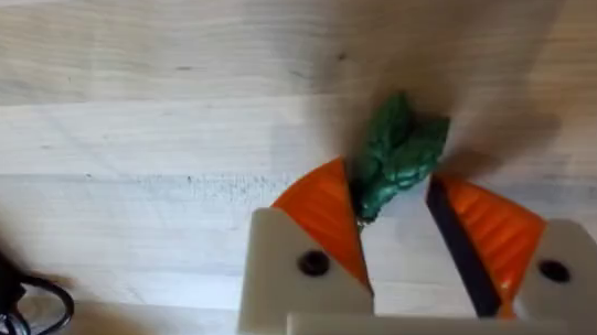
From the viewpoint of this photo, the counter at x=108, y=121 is 20.9 cm away.
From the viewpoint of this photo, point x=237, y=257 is 26.3 cm away.
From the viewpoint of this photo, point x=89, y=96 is 20.1 cm away.
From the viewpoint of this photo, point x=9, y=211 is 27.0 cm away.
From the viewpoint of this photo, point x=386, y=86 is 17.7 cm away.
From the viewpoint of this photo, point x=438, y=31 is 15.6 cm away.
